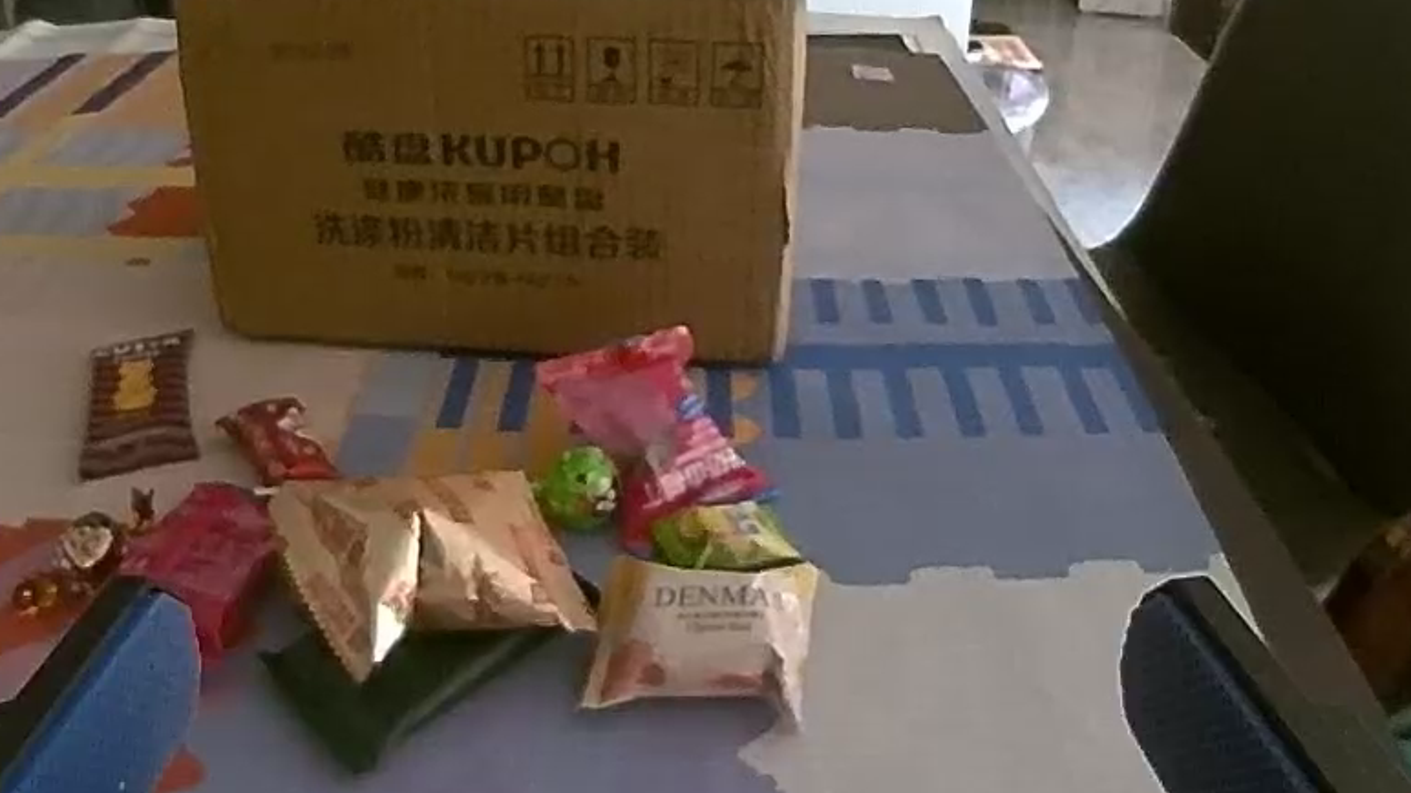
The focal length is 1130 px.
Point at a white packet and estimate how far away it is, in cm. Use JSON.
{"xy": [702, 636], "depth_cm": 28.7}
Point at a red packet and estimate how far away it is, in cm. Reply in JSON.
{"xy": [212, 554], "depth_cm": 31.9}
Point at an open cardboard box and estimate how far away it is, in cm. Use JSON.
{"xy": [501, 161], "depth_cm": 40.3}
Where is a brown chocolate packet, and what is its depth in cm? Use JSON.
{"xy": [139, 402], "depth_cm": 39.9}
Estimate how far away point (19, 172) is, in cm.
61.9
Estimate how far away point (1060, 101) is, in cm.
289.1
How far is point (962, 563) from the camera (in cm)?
34.3
